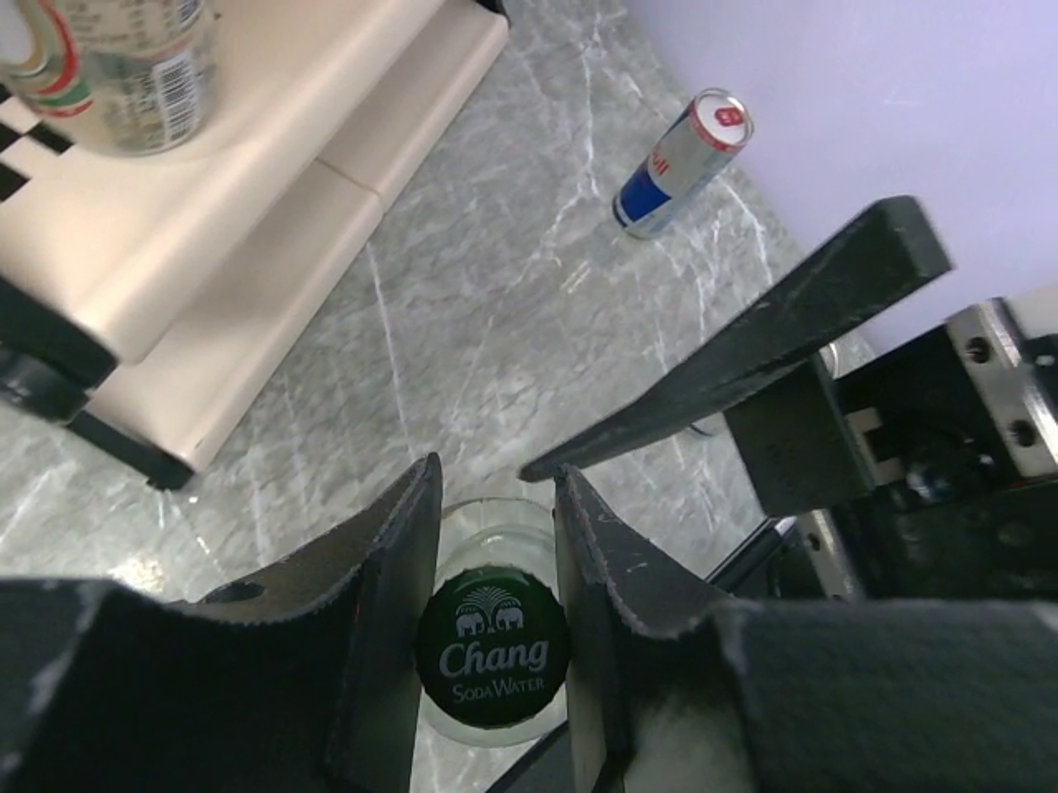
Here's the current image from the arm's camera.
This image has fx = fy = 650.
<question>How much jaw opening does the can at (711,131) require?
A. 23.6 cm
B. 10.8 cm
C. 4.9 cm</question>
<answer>C</answer>
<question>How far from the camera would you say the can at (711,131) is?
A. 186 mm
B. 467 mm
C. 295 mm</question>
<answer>B</answer>
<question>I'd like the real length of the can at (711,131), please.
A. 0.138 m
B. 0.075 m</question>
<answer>A</answer>
